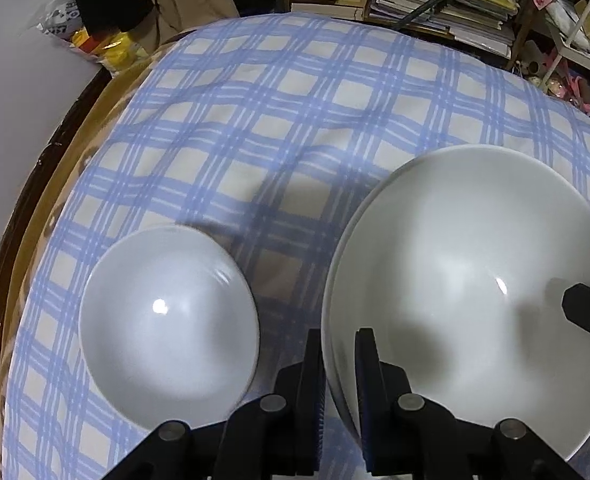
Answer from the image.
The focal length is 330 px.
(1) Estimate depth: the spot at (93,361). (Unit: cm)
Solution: About 15.6 cm from the camera.
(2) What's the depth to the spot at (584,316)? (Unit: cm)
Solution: Around 10.0 cm.
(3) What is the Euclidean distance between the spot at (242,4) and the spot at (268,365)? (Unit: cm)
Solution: About 97.8 cm apart.
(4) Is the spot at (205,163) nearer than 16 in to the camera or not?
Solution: Yes.
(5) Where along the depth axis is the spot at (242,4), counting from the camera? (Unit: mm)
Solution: The spot at (242,4) sits about 782 mm away.
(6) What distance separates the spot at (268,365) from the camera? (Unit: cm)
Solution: I'd say 18.9 cm.
